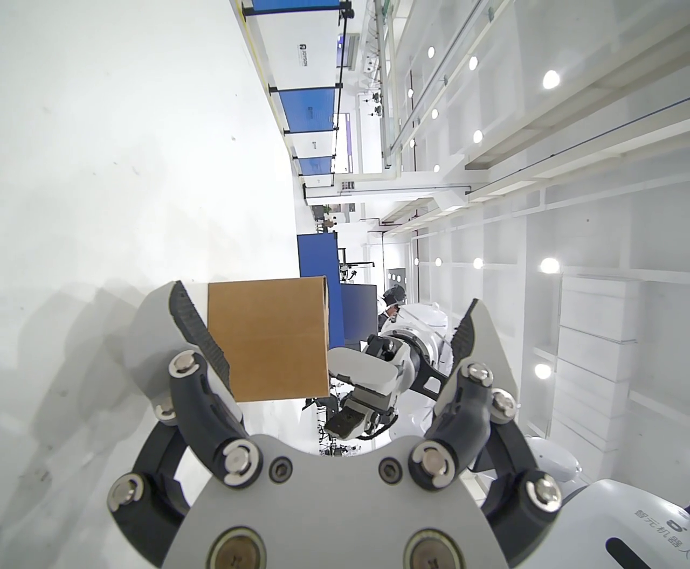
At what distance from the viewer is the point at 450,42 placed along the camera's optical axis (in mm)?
4437

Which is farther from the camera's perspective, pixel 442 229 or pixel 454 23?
pixel 442 229

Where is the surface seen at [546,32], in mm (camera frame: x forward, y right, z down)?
(3281, 3062, -3775)

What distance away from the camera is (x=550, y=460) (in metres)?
0.465

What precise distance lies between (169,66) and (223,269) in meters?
0.130

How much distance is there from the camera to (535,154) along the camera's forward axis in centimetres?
433.4

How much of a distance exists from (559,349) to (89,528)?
661.0 cm

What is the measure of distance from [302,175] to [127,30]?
6997 millimetres

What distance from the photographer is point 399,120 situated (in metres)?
6.551

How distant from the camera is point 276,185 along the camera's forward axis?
0.452m

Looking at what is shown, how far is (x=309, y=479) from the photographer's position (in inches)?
2.16

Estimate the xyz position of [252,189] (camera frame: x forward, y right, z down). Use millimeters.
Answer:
(302, -99, -121)

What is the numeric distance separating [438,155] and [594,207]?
3.483m

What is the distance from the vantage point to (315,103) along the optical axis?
407.6cm

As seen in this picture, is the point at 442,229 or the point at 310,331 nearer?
the point at 310,331

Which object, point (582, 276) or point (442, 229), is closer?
point (582, 276)

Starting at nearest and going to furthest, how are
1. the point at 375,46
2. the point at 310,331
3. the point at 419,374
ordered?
the point at 310,331 < the point at 419,374 < the point at 375,46

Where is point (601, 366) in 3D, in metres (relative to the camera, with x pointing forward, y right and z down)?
(4.121, 4.579, 1.293)

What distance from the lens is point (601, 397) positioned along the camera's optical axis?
4148 mm

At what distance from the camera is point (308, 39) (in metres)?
2.905

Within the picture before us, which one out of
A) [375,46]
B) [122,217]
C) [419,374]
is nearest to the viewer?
[122,217]

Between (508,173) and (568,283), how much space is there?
2.380 meters

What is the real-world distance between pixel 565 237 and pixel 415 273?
3.725 metres
